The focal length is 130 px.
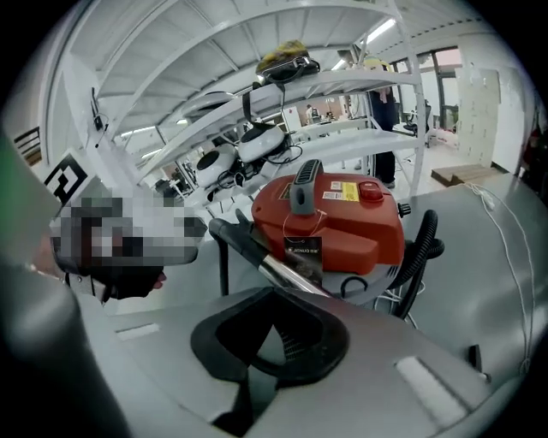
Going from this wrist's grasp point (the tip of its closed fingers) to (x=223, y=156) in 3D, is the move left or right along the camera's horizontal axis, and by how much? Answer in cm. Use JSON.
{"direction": "left", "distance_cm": 32.0}

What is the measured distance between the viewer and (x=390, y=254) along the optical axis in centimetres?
14.8

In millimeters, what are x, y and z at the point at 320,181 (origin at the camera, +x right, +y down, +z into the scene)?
(90, -79, 236)

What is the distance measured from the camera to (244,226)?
252 mm

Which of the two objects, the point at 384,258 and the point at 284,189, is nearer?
the point at 384,258

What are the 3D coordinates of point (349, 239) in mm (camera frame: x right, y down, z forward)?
(101, 23, 156)

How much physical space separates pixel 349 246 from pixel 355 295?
0.081 metres

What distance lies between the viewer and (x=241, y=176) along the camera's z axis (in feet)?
2.338

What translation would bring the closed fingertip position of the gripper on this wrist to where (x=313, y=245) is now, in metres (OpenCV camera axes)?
(0.059, -0.024, 0.056)

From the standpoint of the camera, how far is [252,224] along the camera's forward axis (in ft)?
0.843

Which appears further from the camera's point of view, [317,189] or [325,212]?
[317,189]

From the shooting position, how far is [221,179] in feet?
2.394

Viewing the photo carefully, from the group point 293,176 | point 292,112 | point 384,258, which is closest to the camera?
point 384,258

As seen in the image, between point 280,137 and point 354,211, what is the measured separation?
0.647 metres

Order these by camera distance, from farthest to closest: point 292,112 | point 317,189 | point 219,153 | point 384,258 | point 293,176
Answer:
point 292,112 → point 219,153 → point 293,176 → point 317,189 → point 384,258

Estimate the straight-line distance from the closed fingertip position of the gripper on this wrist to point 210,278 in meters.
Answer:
0.758

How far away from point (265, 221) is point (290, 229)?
46 mm

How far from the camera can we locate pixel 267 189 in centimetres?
26.4

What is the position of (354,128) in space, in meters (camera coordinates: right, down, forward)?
(0.784, -0.922, 0.978)

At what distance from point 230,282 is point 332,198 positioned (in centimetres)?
65.8

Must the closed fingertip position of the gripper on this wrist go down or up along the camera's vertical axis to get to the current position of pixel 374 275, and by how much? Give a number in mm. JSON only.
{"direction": "down", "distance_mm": 28}

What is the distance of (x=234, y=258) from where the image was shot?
0.756 meters

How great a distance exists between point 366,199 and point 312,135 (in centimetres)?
123.3

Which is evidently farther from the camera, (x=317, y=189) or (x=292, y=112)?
(x=292, y=112)

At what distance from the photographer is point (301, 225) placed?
0.557ft

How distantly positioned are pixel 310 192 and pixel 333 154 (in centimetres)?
57.9

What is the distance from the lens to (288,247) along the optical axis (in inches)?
7.03
